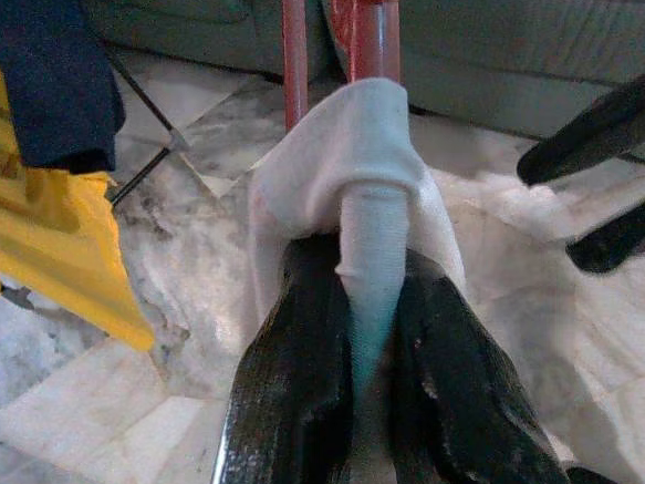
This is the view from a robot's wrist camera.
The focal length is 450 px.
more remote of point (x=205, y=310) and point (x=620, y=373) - Point (x=205, y=310)
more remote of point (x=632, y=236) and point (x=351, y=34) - Point (x=632, y=236)
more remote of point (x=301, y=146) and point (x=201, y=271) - Point (x=201, y=271)
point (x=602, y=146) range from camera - 17.5 centimeters
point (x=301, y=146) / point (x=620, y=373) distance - 88.5 centimeters
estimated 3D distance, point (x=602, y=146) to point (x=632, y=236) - 3.9 centimeters
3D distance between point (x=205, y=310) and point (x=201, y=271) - 9.8 centimeters
